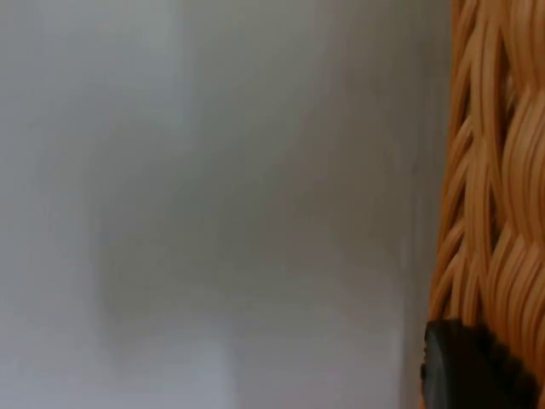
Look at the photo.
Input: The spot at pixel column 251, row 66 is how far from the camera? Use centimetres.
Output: 13.2 cm
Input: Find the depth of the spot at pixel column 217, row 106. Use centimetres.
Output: 13.1 cm
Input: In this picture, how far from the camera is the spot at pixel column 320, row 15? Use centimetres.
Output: 13.7 cm
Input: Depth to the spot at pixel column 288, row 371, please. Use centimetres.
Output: 15.3 cm
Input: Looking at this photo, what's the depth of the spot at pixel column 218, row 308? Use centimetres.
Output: 14.1 cm
